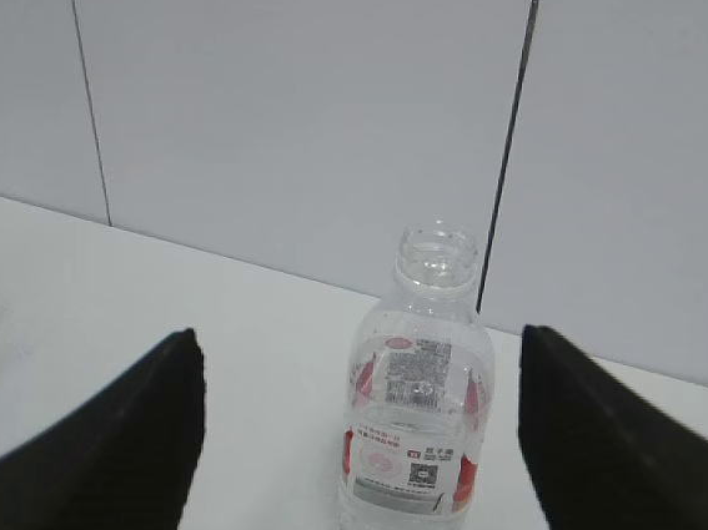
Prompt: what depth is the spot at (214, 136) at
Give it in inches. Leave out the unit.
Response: 22.1

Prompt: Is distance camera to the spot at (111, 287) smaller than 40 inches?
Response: Yes.

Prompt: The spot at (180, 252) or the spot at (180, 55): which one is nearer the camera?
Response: spot at (180, 55)

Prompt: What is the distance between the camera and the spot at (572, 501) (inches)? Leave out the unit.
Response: 3.7

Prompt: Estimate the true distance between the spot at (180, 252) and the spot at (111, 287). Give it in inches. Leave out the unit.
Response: 3.2

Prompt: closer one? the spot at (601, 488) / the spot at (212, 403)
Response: spot at (601, 488)

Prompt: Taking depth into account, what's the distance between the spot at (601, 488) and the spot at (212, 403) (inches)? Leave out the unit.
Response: 16.0

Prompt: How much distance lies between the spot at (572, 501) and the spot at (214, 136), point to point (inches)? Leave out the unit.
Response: 20.4

